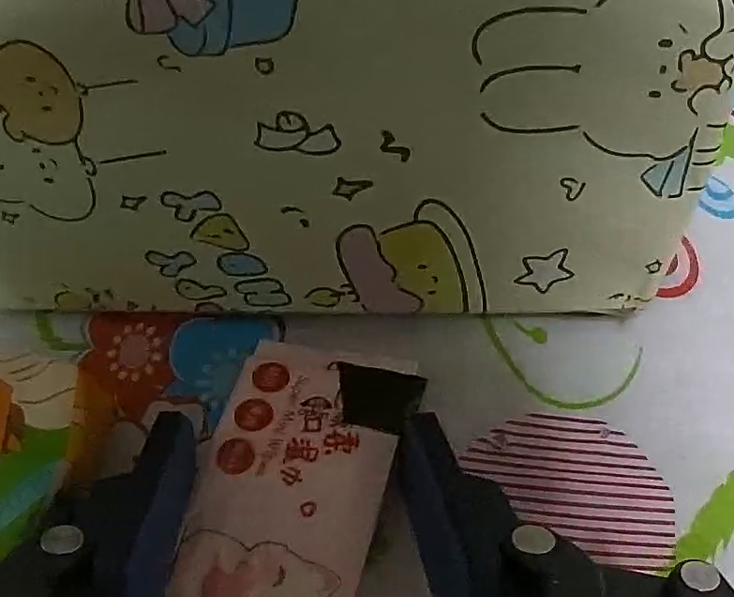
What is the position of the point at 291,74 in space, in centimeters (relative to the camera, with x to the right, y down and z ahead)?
(-1.2, -3.7, 9.1)

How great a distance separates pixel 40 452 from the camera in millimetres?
109

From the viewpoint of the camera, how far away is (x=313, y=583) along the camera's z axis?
10.4 centimetres

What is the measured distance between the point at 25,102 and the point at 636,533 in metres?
0.156

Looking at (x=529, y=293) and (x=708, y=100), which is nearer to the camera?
(x=708, y=100)

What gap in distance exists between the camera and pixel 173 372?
0.143 metres

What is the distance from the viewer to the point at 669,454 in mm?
124

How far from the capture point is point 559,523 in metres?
0.115

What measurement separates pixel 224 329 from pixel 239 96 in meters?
0.072

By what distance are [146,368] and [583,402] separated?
11.2 cm

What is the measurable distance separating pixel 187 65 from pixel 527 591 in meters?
0.099

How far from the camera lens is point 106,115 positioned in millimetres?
95

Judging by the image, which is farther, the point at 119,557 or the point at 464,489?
the point at 464,489

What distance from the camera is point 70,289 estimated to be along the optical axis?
5.37 inches

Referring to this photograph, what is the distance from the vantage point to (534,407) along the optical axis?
0.441ft

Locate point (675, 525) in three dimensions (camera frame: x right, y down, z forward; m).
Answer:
(0.073, 0.052, 0.113)

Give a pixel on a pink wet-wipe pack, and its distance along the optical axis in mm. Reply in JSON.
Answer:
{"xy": [272, 543], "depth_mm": 108}

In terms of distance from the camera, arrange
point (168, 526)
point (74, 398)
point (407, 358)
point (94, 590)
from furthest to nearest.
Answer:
point (407, 358)
point (74, 398)
point (168, 526)
point (94, 590)
